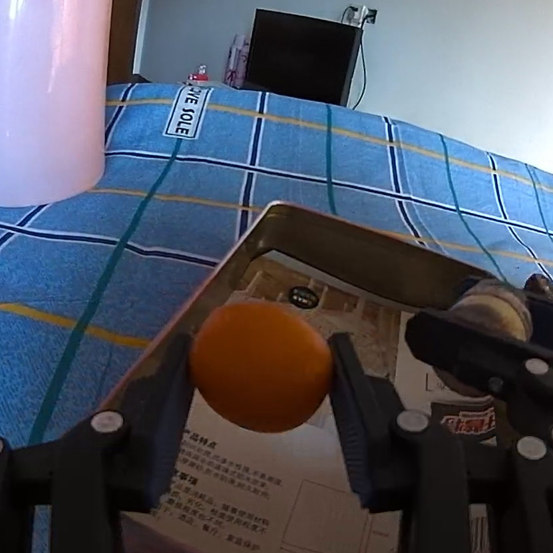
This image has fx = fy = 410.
| required jaw opening for the orange fruit near (x=262, y=367) | 0.038 meters. |
| the orange fruit near (x=262, y=367) depth (from camera) | 0.097 meters. |
